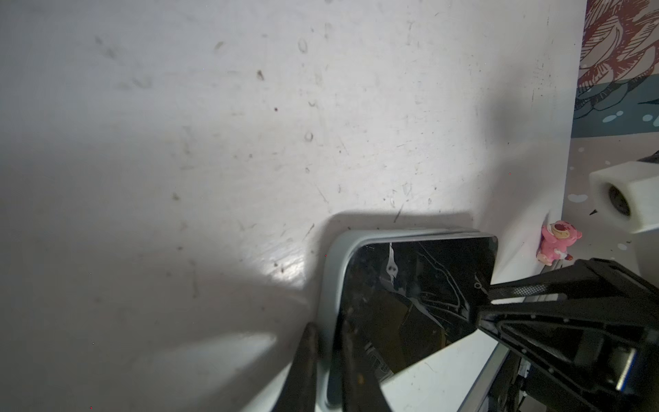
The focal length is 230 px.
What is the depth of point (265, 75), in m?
0.072
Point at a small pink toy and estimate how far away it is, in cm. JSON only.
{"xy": [561, 235], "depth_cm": 33.8}
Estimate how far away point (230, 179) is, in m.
0.070
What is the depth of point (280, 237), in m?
0.083
